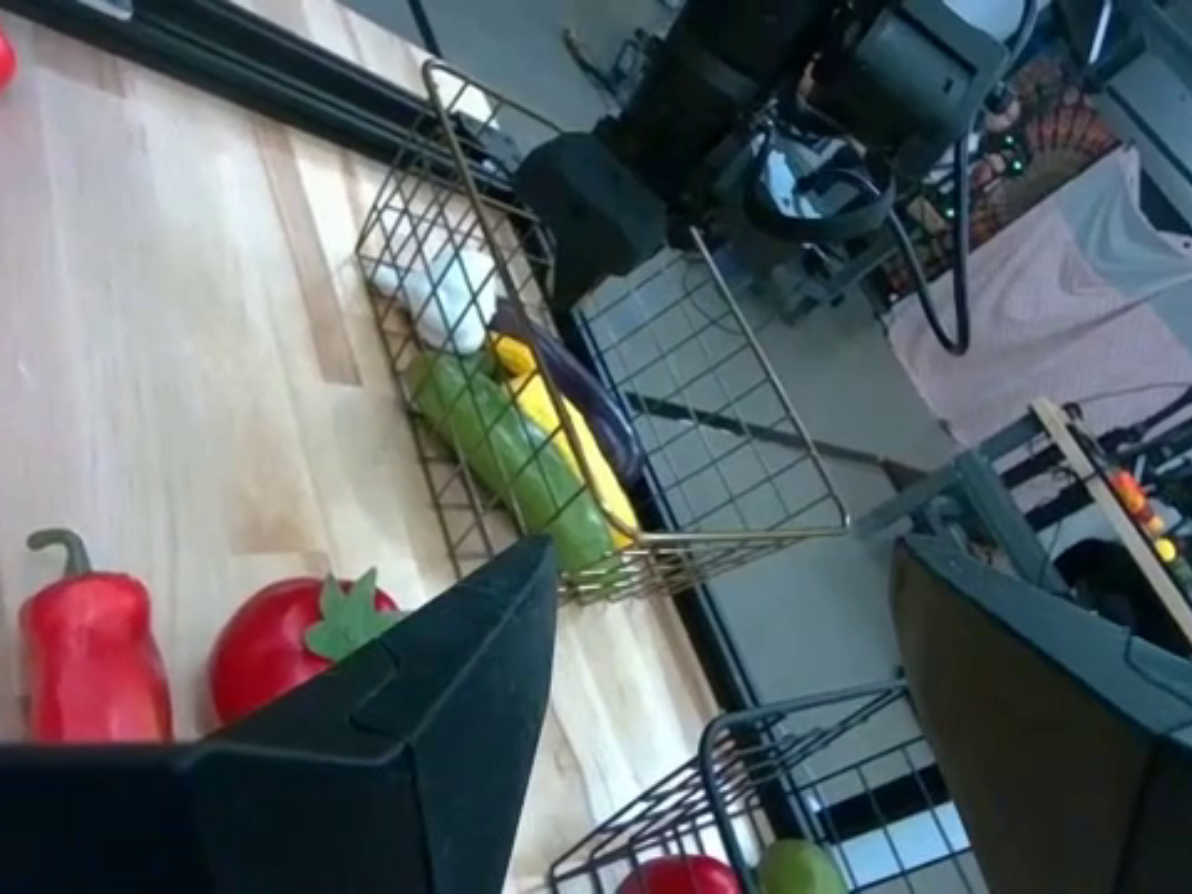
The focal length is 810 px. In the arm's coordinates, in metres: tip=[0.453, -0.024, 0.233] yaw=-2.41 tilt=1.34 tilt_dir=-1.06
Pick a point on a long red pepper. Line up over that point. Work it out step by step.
Long red pepper: pixel (90, 654)
Going straight down, the gripper lands: below the picture
Offset right in the picture ≈ -0.054 m
Offset up in the picture ≈ 0.070 m
Picture right, in the arm's axes = (cos(yaw), sin(yaw)) = (cos(-2.41), sin(-2.41)) = (-0.744, -0.668)
Picture up, in the arm's axes = (-sin(yaw), cos(yaw)) = (0.668, -0.744)
Move = offset right × picture right + offset up × picture up = -0.054 × (-0.744, -0.668) + 0.070 × (0.668, -0.744) = (0.087, -0.016) m
Target = tip + move = (0.453, -0.024) + (0.087, -0.016) = (0.540, -0.040) m
Length of the move = √(0.087² + (-0.016)²) = 0.088 m
Lined up already (within 0.02 m)? 0.088 ≥ 0.02, so no
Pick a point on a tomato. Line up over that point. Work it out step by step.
Tomato: pixel (306, 619)
Going straight down, the gripper lands: below the picture
Offset right in the picture ≈ -0.008 m
Offset up in the picture ≈ 0.093 m
Picture right, in the arm's axes = (cos(yaw), sin(yaw)) = (cos(-2.41), sin(-2.41)) = (-0.744, -0.668)
Picture up, in the arm's axes = (-sin(yaw), cos(yaw)) = (0.668, -0.744)
Move = offset right × picture right + offset up × picture up = -0.008 × (-0.744, -0.668) + 0.093 × (0.668, -0.744) = (0.068, -0.064) m
Target = tip + move = (0.453, -0.024) + (0.068, -0.064) = (0.521, -0.088) m
Length of the move = √(0.068² + (-0.064)²) = 0.093 m
Lined up already (within 0.02 m)? 0.093 ≥ 0.02, so no
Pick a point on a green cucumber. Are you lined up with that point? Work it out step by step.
Green cucumber: pixel (465, 406)
Going straight down, the gripper lands: below the picture
Offset right in the picture ≈ 0.030 m
Offset up in the picture ≈ 0.265 m
Picture right, in the arm's axes = (cos(yaw), sin(yaw)) = (cos(-2.41), sin(-2.41)) = (-0.744, -0.668)
Picture up, in the arm's axes = (-sin(yaw), cos(yaw)) = (0.668, -0.744)
Move = offset right × picture right + offset up × picture up = 0.030 × (-0.744, -0.668) + 0.265 × (0.668, -0.744) = (0.155, -0.217) m
Target = tip + move = (0.453, -0.024) + (0.155, -0.217) = (0.608, -0.241) m
Length of the move = √(0.155² + (-0.217)²) = 0.267 m
Lined up (within 0.02 m)? 0.267 ≥ 0.02, so no
